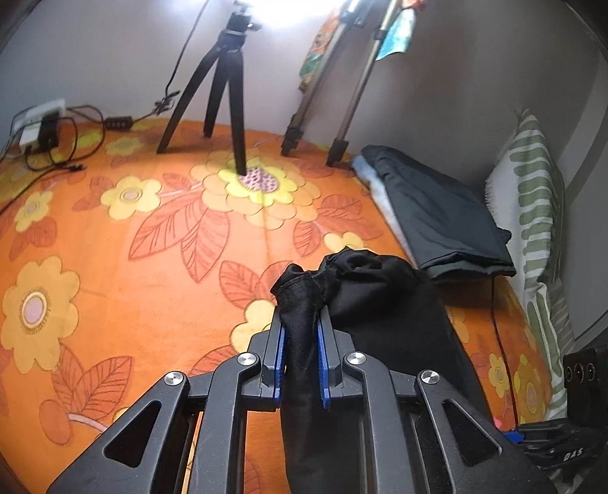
depth of the spot at pixel (321, 356): 3.6 inches
further back: the spot at pixel (272, 133) or the spot at pixel (246, 434): The spot at pixel (272, 133)
the spot at pixel (392, 161) depth from viewpoint: 14.0 inches
the spot at pixel (354, 244) or the spot at pixel (199, 291) in front: The spot at pixel (199, 291)
